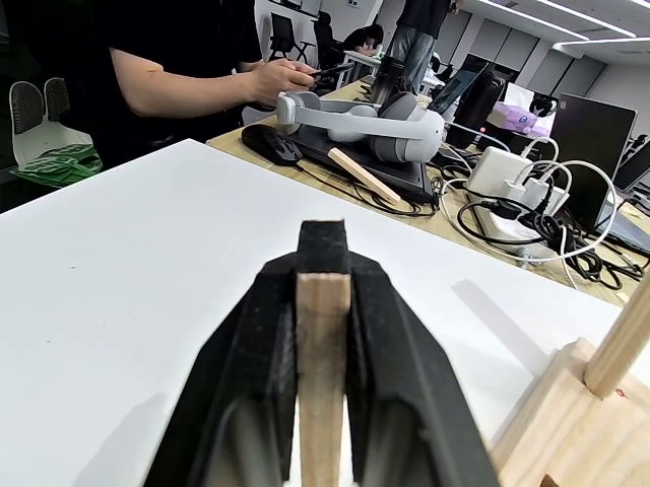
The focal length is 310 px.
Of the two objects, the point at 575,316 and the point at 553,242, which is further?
the point at 553,242

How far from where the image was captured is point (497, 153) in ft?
1.66

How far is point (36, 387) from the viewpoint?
0.488ft

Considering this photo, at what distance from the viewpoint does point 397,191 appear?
495mm

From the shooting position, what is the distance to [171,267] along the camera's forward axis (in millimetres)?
235

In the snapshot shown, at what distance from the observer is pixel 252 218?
0.32m

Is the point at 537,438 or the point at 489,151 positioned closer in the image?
the point at 537,438

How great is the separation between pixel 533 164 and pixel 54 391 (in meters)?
0.61

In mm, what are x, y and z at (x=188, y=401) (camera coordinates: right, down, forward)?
(-24, 26, 54)

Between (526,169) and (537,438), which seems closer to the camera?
(537,438)

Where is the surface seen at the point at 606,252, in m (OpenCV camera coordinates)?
(0.540, 0.001, 0.585)

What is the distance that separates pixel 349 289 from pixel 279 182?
362 millimetres

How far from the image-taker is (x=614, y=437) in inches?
7.83

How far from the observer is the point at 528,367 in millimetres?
262

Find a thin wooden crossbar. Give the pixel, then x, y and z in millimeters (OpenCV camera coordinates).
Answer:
(322,345), at (0, 21, 70)

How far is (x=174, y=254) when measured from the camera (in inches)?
9.73

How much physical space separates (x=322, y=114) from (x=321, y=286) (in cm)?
48.5
